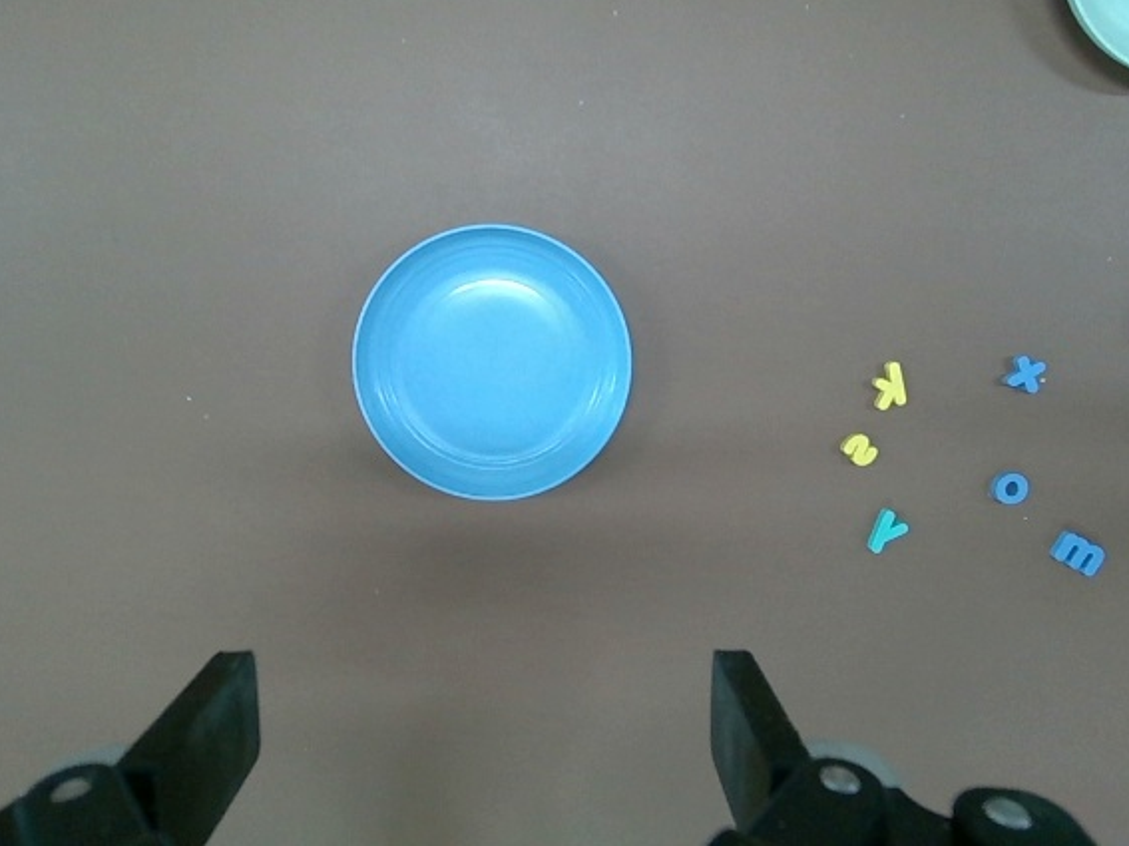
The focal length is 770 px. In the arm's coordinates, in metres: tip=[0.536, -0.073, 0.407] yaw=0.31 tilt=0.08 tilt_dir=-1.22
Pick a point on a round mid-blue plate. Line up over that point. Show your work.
Round mid-blue plate: at (492, 343)
Spot straight below the gripper: (520, 371)
Offset right in the picture ~ -0.020 m
Offset up in the picture ~ 0.021 m
Picture right, in the arm's axes = (cos(yaw), sin(yaw)) = (cos(0.31), sin(0.31)) = (0.952, 0.305)
Picture up, in the arm's axes = (-sin(yaw), cos(yaw)) = (-0.305, 0.952)
Move = offset right * picture right + offset up * picture up = -0.020 * (0.952, 0.305) + 0.021 * (-0.305, 0.952) = (-0.025, 0.014) m
New position = tip + move = (0.536, -0.073) + (-0.025, 0.014) = (0.511, -0.059) m
Length of the move = sqrt((-0.025)**2 + 0.014**2) = 0.029 m
Lined up to begin with (within 0.02 m)? 0.029 >= 0.02, so no
